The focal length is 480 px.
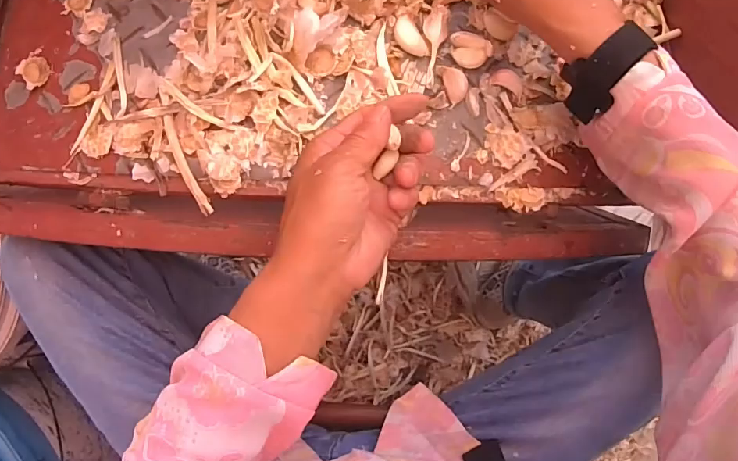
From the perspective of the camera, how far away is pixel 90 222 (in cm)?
31.0

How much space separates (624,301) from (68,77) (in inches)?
19.11

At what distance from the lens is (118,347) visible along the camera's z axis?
360mm

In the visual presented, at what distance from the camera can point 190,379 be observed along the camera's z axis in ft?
0.813

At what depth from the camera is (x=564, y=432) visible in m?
0.346

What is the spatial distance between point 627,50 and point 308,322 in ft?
0.790

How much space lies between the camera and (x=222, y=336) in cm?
24.8

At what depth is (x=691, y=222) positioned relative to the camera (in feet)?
0.750

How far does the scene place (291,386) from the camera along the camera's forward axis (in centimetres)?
25.0

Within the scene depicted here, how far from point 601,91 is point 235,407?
27.9cm

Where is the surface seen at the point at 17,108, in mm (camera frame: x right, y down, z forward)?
(-282, -88, 300)

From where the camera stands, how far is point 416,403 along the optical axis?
433 millimetres

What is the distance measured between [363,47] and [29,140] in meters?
0.274

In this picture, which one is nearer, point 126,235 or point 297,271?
point 297,271

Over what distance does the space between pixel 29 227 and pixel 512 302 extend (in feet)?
1.875

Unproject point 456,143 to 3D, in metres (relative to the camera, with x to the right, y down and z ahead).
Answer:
(0.065, -0.063, 0.350)

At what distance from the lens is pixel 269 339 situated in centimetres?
24.4

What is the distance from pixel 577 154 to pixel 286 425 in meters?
0.293

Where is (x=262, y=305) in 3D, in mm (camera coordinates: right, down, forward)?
(-55, 40, 246)
